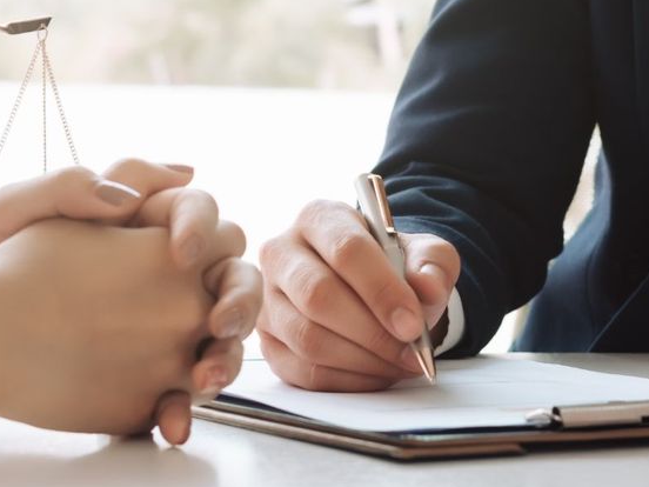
Q: what depth is the clipboard clip at pixel [636, 412] at
I need it in metres. Answer in a sentence.
A: The depth is 1.10 metres.
Q: Depth of the clipboard from the viewer, in metres? Answer in a sentence.
A: The depth is 1.08 metres.
Q: How far does the camera sit from the silver pen at pixel [393, 252], in metres? Tell me briefly.
A: 1.29 metres or so.
Q: which one closer to camera, pixel [594, 57] or pixel [65, 366]? Answer in a sentence.
A: Pixel [65, 366] is closer to the camera.
Q: How far into the scene is pixel [39, 259], counting from the camera, in metres? Answer in a sentence.
A: Its depth is about 1.05 metres.
Q: Tell me how far into the scene pixel [510, 132] sits, measured from the camera. I need it in metres. Tell me briefly.
A: Approximately 1.63 metres.
